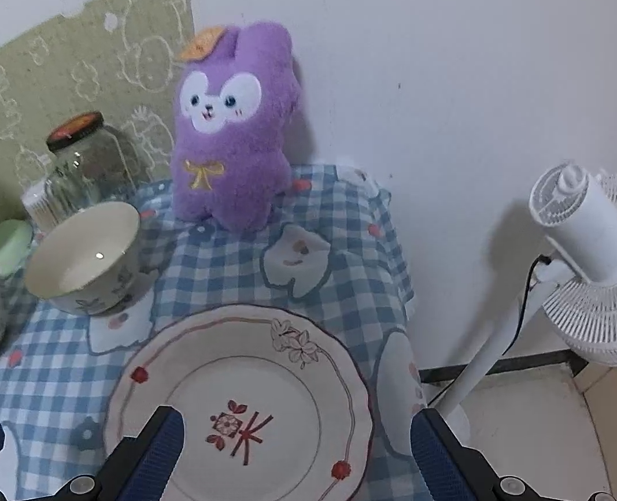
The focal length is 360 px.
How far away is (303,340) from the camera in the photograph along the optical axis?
0.797 ft

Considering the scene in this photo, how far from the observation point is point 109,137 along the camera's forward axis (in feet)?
1.15

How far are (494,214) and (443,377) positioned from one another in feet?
1.91

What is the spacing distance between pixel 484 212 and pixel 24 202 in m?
0.68

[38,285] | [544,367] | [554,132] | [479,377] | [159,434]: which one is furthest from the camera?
[544,367]

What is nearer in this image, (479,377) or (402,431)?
(402,431)

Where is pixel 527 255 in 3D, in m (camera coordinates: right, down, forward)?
(0.430, -0.010, 0.612)

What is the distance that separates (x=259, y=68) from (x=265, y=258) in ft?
0.61

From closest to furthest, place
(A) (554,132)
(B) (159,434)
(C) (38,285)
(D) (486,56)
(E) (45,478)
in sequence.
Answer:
(B) (159,434), (E) (45,478), (C) (38,285), (D) (486,56), (A) (554,132)

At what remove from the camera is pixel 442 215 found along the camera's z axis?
1.783 feet

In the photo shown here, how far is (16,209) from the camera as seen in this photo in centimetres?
44.1

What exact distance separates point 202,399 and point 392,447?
0.455ft

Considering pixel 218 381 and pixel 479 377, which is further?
pixel 479 377

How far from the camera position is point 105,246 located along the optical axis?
31.7 cm

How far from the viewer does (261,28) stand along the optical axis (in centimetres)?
30.6

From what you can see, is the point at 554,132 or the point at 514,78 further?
the point at 554,132

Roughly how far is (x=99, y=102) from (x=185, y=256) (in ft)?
0.81

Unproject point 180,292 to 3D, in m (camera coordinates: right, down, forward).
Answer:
(-0.116, 0.036, 0.309)

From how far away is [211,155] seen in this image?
0.33 m

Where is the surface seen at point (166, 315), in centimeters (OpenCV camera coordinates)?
(-12.4, 5.3, 29.0)

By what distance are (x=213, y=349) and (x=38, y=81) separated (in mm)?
418

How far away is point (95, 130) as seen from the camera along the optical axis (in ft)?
1.06

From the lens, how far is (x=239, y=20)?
33.3cm
